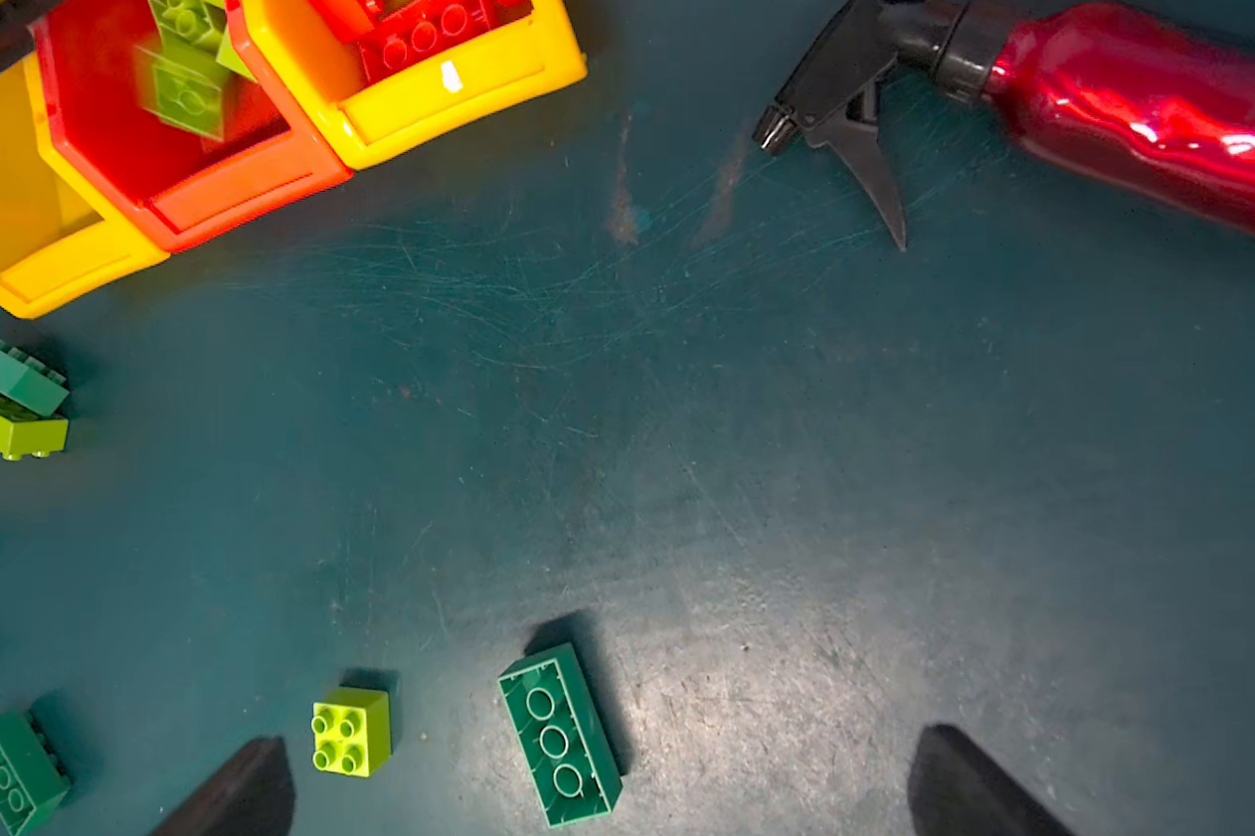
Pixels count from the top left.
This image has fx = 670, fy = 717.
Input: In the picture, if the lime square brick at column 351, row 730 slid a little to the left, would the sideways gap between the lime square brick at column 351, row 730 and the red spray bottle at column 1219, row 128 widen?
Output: Yes
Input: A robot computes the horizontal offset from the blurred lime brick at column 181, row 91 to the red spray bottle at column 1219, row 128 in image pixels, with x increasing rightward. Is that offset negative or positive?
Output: Positive
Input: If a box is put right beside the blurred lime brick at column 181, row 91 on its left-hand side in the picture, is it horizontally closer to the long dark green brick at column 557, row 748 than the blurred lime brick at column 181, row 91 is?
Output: No
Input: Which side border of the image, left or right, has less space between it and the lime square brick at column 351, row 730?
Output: Left
